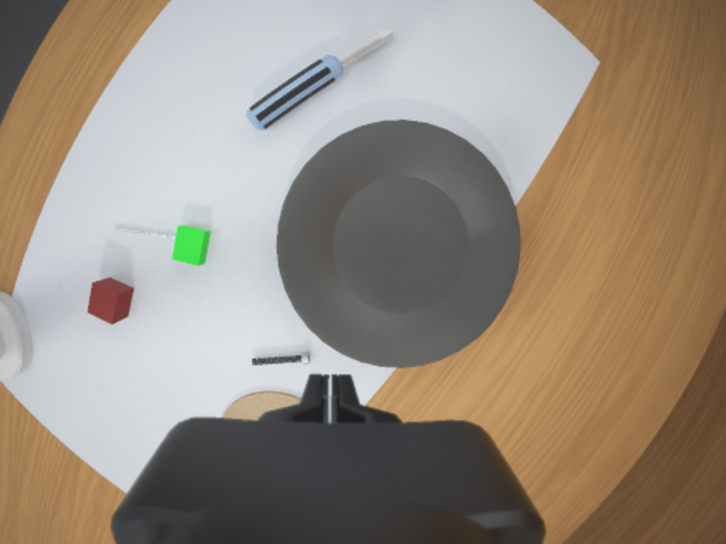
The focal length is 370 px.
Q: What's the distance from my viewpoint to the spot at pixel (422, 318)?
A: Approx. 259 millimeters
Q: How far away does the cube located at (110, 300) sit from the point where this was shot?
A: Approx. 222 millimeters
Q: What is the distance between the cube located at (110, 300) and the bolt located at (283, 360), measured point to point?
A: Approx. 137 millimeters
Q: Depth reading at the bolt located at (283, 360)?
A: Approx. 256 millimeters
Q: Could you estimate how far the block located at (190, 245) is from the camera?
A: Approx. 233 millimeters
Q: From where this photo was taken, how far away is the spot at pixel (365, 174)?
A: Approx. 242 millimeters
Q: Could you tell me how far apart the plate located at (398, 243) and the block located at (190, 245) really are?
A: Approx. 143 millimeters
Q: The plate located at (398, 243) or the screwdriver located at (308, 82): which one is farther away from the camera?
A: The plate
